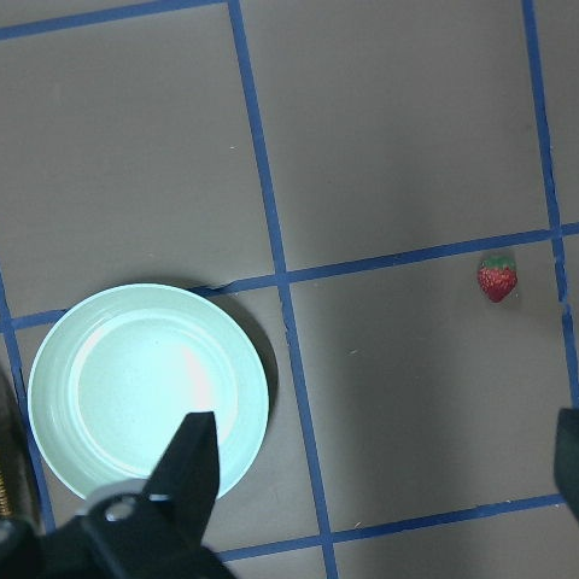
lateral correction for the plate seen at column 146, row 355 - Left: 18.1 cm
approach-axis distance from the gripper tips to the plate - 29.0 cm
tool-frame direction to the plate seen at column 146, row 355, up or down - Down
